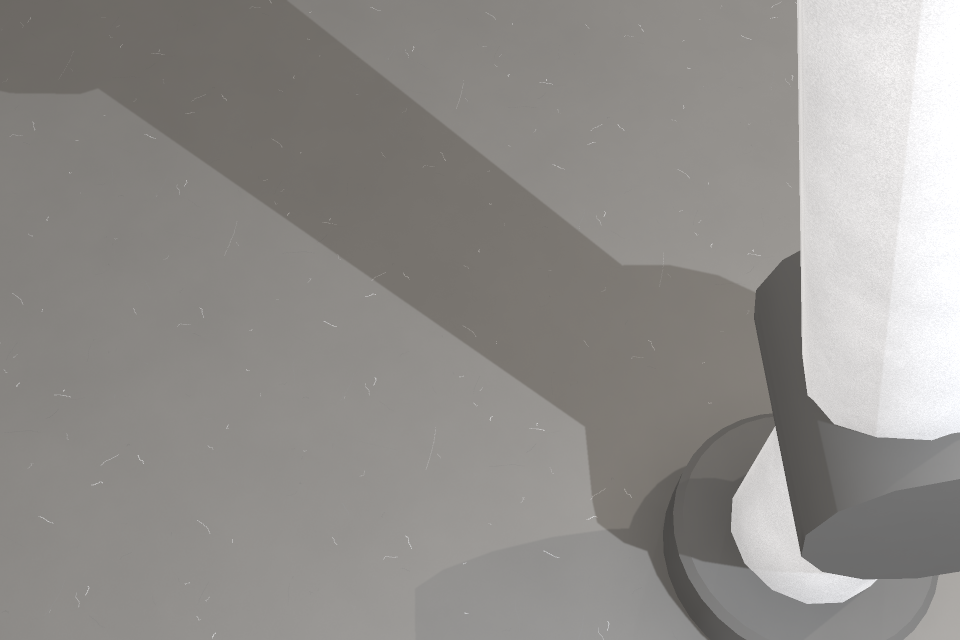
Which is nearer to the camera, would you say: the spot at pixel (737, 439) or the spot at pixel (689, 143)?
The spot at pixel (737, 439), it seems.
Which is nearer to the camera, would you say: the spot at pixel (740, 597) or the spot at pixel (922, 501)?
The spot at pixel (922, 501), it seems.
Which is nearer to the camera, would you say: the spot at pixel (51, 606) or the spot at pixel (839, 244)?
The spot at pixel (839, 244), it seems.
